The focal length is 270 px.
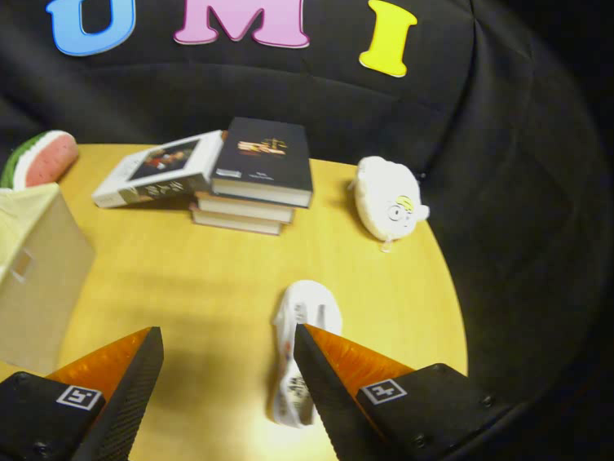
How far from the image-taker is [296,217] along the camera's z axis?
1.694 ft

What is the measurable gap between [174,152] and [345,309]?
1.450ft

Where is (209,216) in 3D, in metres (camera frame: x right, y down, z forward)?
(-0.167, -0.028, 0.442)

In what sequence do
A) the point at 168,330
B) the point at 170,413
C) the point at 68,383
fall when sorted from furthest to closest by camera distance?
the point at 168,330 → the point at 170,413 → the point at 68,383

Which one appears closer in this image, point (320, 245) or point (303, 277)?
point (303, 277)

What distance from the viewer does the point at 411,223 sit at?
48.7cm

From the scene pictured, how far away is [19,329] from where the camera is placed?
0.142 meters

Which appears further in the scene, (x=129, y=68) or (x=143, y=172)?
(x=129, y=68)

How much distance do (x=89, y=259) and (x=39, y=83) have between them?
2.421ft

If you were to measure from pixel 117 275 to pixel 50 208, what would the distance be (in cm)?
17.2

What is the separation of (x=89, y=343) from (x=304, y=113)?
79.8 cm

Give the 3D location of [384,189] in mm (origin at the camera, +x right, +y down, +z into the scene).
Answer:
(147, -83, 481)

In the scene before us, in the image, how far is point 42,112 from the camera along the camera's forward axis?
0.453 metres

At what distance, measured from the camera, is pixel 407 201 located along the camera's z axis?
480 millimetres

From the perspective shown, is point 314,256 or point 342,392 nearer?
point 342,392

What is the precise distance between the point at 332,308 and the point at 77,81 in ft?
2.986

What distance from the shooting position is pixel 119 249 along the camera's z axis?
370 millimetres

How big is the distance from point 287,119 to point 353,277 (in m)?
0.551

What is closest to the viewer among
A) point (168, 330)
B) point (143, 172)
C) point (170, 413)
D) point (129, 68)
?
point (170, 413)

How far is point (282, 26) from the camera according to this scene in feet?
1.611

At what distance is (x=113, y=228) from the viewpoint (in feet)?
1.304

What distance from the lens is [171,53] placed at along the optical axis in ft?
1.582

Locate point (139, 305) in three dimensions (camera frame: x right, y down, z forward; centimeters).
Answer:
(-23.2, 12.8, 31.3)
